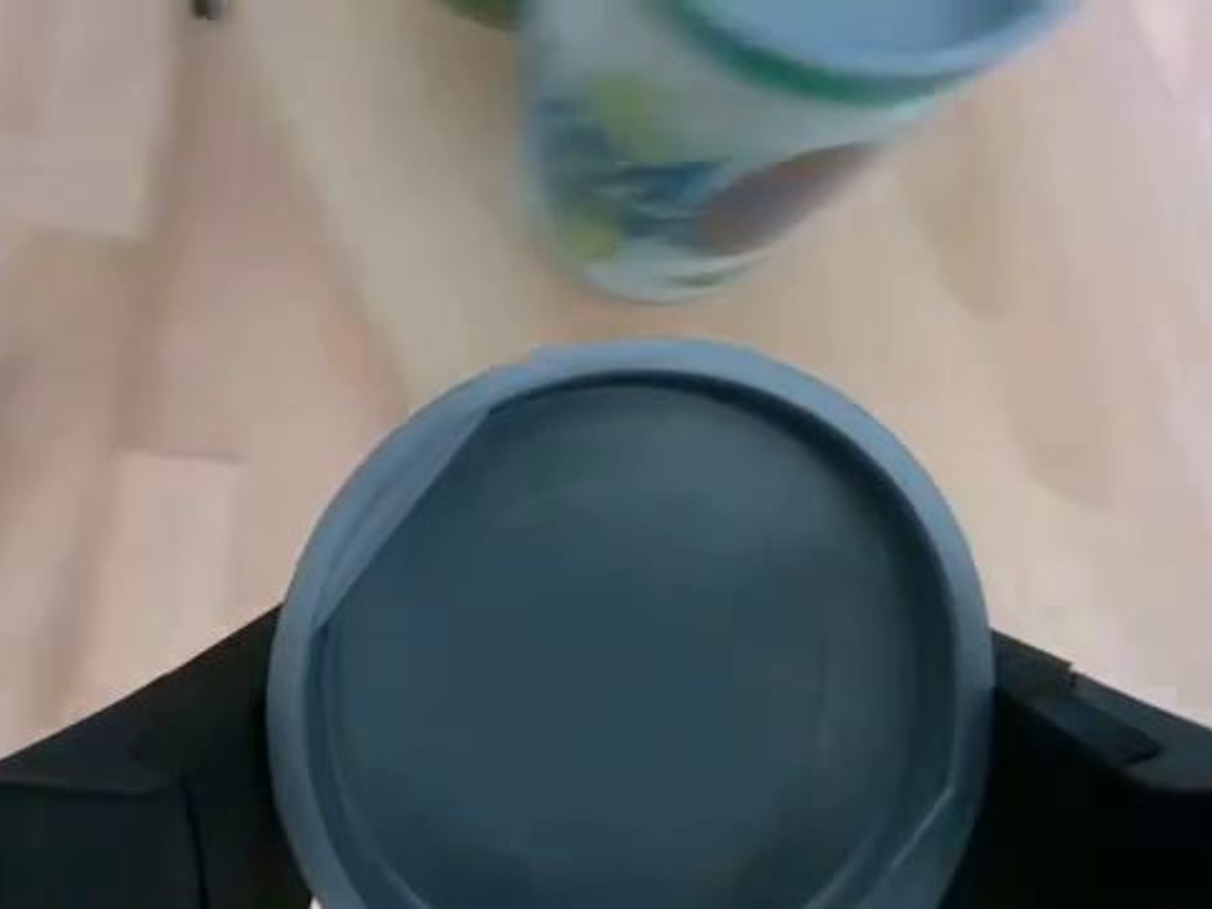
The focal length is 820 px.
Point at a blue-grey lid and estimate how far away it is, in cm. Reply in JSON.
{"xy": [627, 698], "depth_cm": 7.9}
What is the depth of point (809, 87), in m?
0.100
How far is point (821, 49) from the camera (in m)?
0.095
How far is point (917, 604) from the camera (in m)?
0.079
